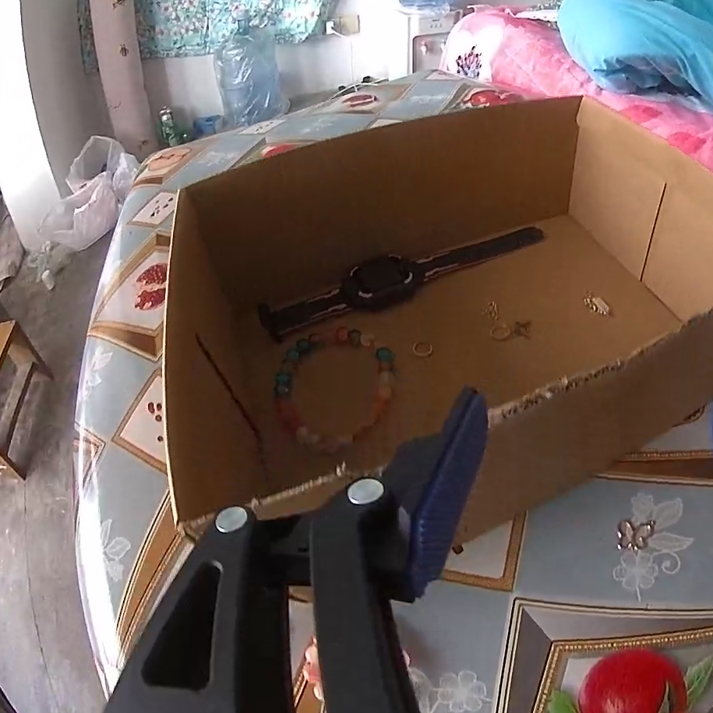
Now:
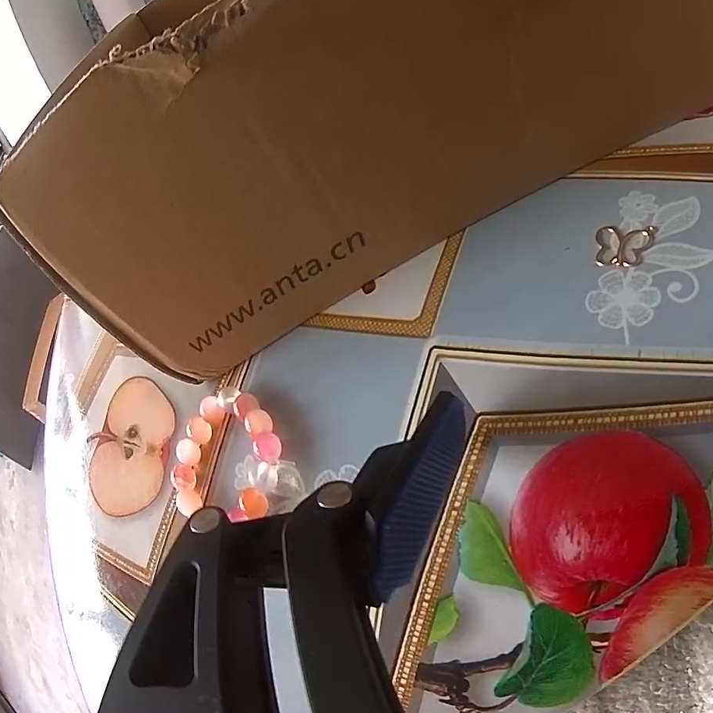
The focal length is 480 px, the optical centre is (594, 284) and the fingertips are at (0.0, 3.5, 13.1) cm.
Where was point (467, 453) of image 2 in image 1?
[549, 663]
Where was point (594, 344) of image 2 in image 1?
[620, 600]
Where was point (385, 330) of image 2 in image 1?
[480, 583]
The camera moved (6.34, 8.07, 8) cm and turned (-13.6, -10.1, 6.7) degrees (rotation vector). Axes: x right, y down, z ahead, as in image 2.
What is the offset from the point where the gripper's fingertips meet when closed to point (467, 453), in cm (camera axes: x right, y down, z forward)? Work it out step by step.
Same point in image 1: (549, 663)
Lens distortion: noticeable, but triangulation still works here
Without the rotation = (549, 663) rotated by (13.6, 10.1, -6.7) degrees = (667, 504)
Parallax in x = 667 - 467 = 200 px
Pixels from centre = 667 - 594 = 73 px
Depth = (focal length * move right - pixels from centre * move ahead) / parallax = (480 * 6.34 - 73 * 8) / 200 = (3043.2 - 584) / 200 = 2459.2 / 200 = 12.3 cm
Right of the camera ≈ -3.5 cm
Down from the camera ≈ 4.6 cm
Offset = (right, down, depth) - fingertips = (-3.5, 4.6, 12.3) - (0.0, 3.5, 13.1) = (-3.5, 1.1, -0.8) cm
Between the fingers? maybe
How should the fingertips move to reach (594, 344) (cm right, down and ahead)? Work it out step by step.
Same point in image 1: (620, 600)
Lens distortion: too large to triangulate
Depth by eye ≈ 13.7 cm
Right of the camera = (x - centre x) * depth / focal length = (594 - 594) * 13.7 / 480 = 0.0 cm
Down from the camera = (y - centre y) * depth / focal length = (344 - 284) * 13.7 / 480 = 1.7 cm
Offset = (right, down, depth) - fingertips = (0.0, 1.7, 13.7) - (0.0, 3.5, 13.1) = (0.0, -1.8, 0.6) cm
Between the fingers? maybe
